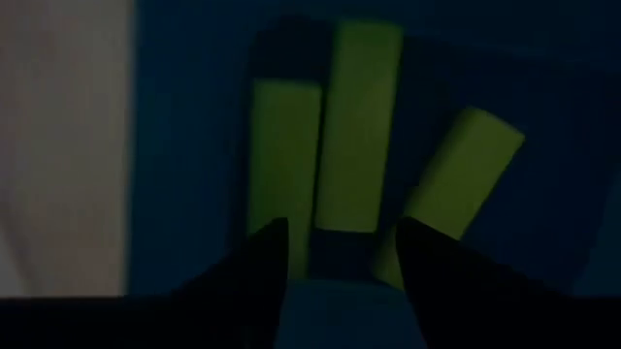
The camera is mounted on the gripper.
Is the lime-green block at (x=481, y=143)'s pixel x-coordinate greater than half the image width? Yes.
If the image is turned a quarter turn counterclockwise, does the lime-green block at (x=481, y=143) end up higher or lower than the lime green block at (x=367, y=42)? Higher.
